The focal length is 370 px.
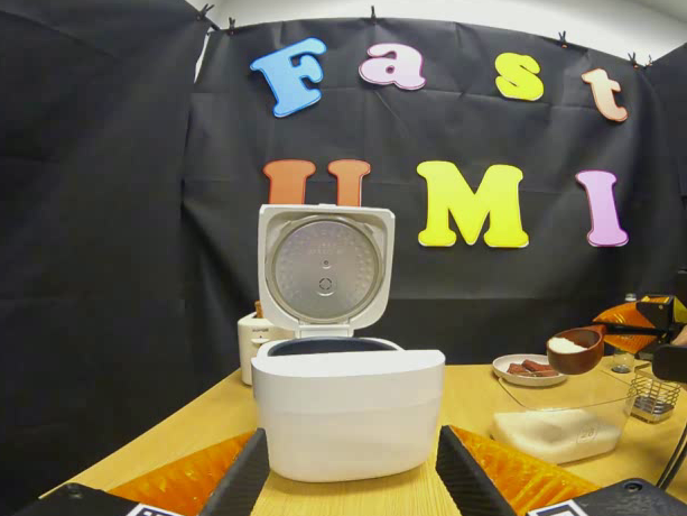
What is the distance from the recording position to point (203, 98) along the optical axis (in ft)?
3.365

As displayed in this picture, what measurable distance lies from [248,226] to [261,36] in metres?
0.848

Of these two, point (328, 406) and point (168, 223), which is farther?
point (168, 223)

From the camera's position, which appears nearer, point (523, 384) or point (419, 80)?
point (523, 384)

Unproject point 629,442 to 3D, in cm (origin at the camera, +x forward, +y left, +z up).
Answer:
(34.0, -43.0, -31.1)

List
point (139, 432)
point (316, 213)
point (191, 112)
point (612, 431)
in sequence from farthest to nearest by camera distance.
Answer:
1. point (191, 112)
2. point (139, 432)
3. point (316, 213)
4. point (612, 431)

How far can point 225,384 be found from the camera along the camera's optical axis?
0.691 metres

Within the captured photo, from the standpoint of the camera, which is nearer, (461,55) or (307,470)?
(307,470)

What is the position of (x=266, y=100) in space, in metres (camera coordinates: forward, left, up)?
(1.087, 0.265, 0.605)

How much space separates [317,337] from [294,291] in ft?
0.317

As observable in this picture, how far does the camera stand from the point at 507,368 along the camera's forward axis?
767mm

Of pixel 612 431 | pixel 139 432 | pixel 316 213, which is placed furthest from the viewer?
pixel 139 432

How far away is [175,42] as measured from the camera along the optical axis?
877 mm

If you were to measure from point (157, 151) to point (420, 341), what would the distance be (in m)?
0.989

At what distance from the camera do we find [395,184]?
1.037 meters

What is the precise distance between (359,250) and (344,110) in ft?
2.326

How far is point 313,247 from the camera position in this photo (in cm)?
58.9

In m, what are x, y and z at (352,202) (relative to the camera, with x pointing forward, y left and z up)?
(1.044, -0.025, 0.186)

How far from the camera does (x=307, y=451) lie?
33.1 cm

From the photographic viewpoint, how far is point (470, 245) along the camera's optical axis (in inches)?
39.03

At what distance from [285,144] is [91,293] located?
74.7 centimetres

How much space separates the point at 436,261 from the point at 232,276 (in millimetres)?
595

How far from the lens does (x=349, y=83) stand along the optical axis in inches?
42.45
